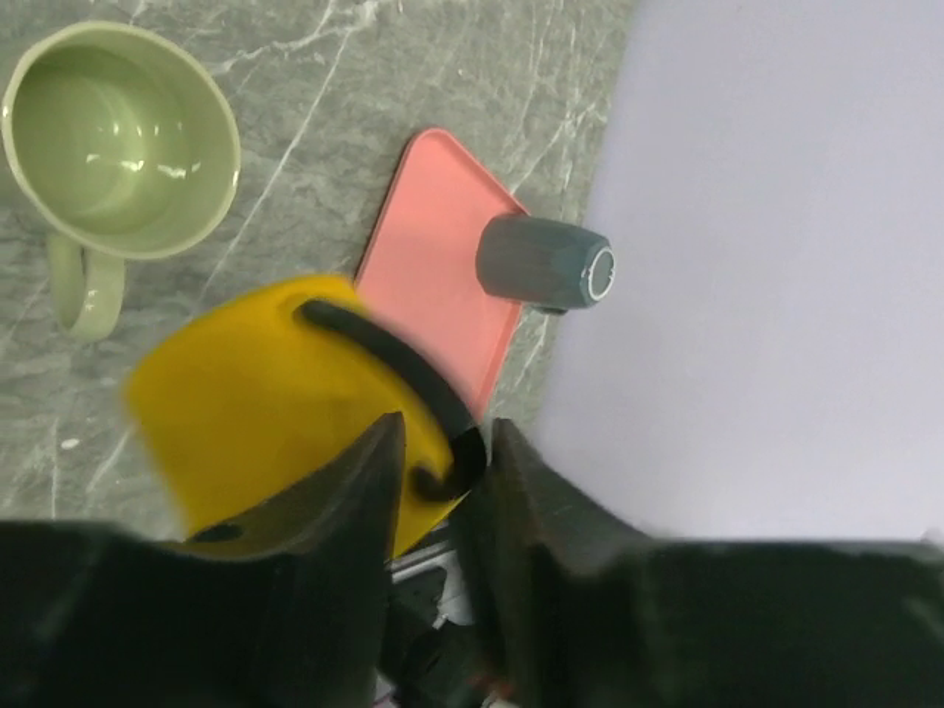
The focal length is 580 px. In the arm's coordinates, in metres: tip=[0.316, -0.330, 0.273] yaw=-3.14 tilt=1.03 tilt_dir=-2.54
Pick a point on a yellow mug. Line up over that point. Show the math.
Yellow mug: at (260, 419)
Spot straight below the gripper: (128, 306)
Gap right in the image ~ -0.027 m (measured parallel to the ground, though from here the point appears right of the landing spot)
Gap up in the image ~ -0.001 m
Image right, in the arm's axes = (cos(yaw), sin(yaw)) = (cos(-3.14), sin(-3.14)) = (-1.000, -0.002)
Image up, in the arm's axes = (-sin(yaw), cos(yaw)) = (0.002, -1.000)
Move = gap right * image right + gap up * image up = -0.027 * (-1.000, -0.002) + (-0.001) * (0.002, -1.000) = (0.027, 0.001) m
New position = tip + move = (0.316, -0.330) + (0.027, 0.001) = (0.343, -0.329) m
Length of the move = sqrt(0.027**2 + 0.001**2) = 0.027 m
Lined up before the move (within 0.02 m)? 0.027 >= 0.02, so no
